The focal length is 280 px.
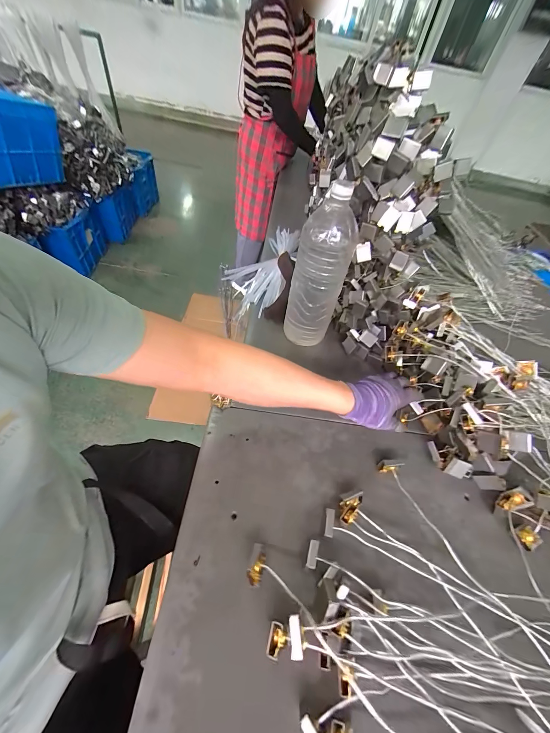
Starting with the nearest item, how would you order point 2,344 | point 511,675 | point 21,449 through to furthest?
1. point 2,344
2. point 21,449
3. point 511,675

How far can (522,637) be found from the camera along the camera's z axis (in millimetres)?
369

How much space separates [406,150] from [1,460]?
68.5 cm

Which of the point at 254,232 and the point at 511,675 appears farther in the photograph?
the point at 254,232

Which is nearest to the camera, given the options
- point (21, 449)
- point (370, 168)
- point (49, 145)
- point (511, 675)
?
point (21, 449)

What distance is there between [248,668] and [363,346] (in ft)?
1.720

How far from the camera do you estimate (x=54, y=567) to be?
0.256 m

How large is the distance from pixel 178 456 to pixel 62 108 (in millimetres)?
2007

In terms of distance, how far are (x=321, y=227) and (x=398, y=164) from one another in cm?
18.6

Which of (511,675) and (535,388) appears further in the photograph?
(535,388)

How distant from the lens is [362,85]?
56.4 cm

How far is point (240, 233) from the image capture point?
1.602 metres

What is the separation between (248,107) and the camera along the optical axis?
3.838 feet

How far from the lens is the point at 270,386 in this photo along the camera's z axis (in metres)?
0.395

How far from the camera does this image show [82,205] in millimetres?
1633

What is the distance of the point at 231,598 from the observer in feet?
1.178

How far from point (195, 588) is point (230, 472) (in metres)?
0.152

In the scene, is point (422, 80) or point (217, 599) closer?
point (217, 599)

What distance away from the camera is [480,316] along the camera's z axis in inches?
29.80

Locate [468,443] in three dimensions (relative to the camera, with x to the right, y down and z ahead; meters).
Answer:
(0.304, 0.121, 0.441)

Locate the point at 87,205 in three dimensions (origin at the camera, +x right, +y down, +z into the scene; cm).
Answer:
(-112.5, -96.7, 168.6)

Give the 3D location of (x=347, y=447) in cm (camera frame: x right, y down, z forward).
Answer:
(13.2, 14.6, 50.8)

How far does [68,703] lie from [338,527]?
1.260ft
